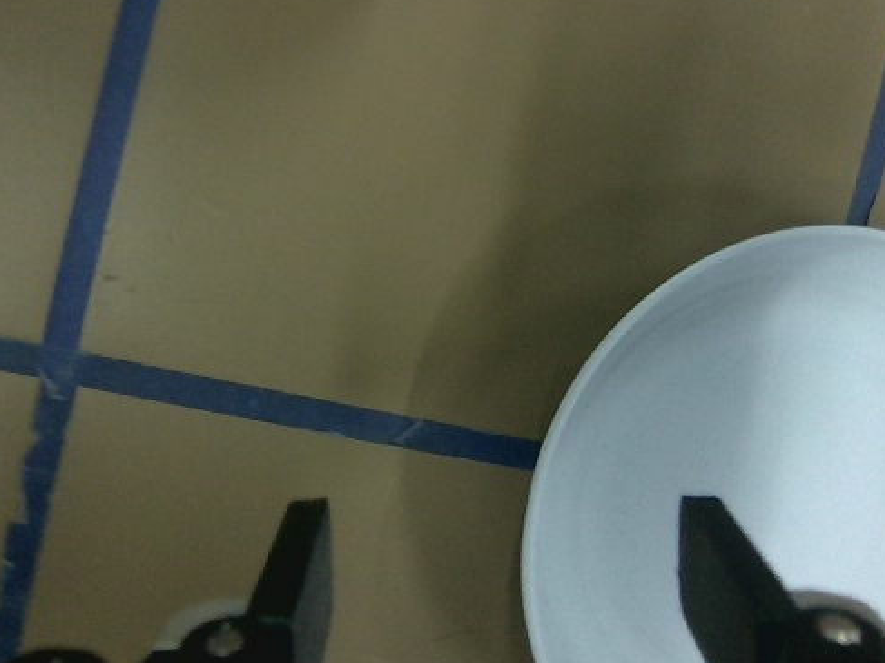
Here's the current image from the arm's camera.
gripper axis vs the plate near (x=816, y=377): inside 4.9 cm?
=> No
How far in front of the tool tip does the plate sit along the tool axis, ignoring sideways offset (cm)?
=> The plate lies ahead of the gripper tips, along the gripper axis, by 13.1 cm.
